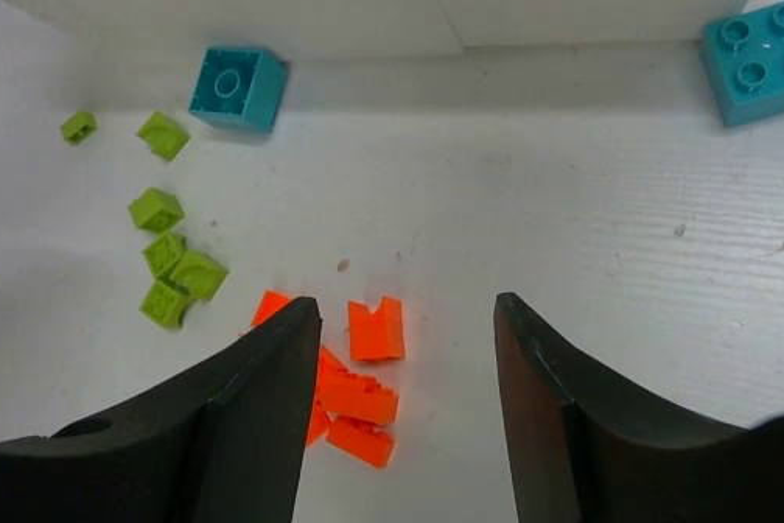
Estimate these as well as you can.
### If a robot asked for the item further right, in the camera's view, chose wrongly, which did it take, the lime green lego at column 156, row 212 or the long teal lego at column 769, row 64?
the lime green lego

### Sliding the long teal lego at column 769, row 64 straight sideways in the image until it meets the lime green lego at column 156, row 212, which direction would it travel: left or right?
left

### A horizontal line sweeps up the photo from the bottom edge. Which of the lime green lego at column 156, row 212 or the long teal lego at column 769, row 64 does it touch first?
the lime green lego

